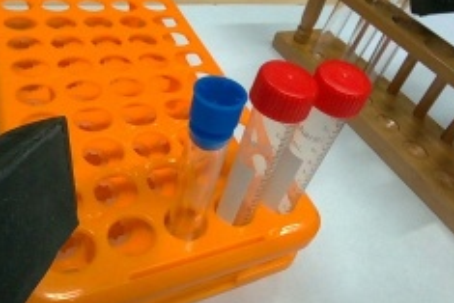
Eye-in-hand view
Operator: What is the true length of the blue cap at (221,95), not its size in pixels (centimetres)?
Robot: 2.3 cm.
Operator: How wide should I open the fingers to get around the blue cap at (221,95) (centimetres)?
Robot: 1.4 cm.
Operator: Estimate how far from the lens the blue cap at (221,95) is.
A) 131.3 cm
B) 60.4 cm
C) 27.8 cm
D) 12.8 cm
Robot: D
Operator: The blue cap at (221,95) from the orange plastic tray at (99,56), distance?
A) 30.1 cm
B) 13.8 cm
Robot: B
